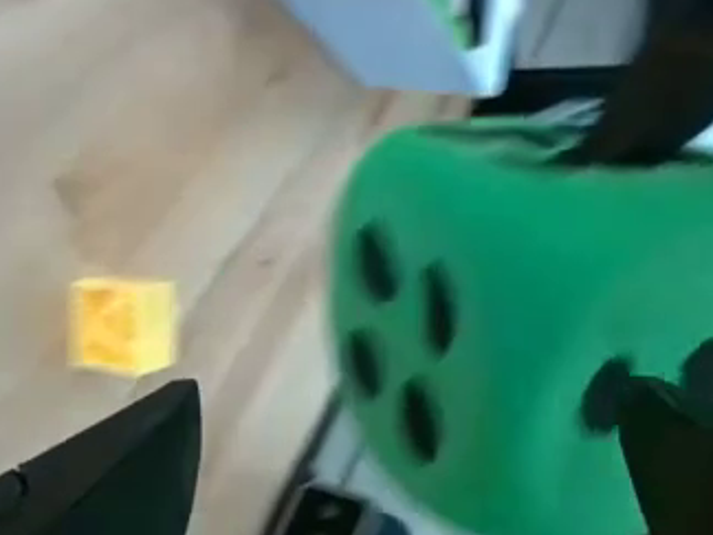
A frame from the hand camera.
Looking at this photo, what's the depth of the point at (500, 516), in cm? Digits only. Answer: 13.0
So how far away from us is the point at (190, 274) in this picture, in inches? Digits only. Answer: 12.5
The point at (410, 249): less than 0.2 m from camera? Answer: Yep
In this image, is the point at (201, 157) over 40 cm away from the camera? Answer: Nope
